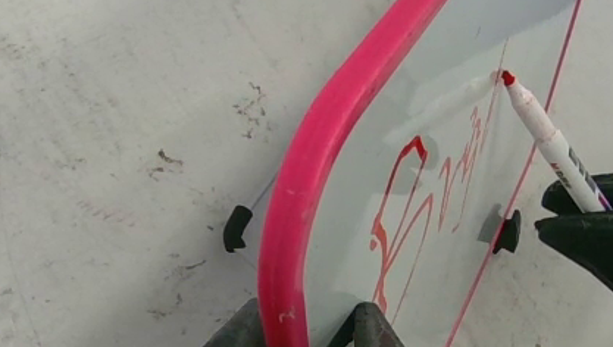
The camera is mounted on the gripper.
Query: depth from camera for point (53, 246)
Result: Approximately 29.9 cm.
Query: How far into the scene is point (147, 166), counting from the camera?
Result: The camera is 33.8 cm from point (147, 166).
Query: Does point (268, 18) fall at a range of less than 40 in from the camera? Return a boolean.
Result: True
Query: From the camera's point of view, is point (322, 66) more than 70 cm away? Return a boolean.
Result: False
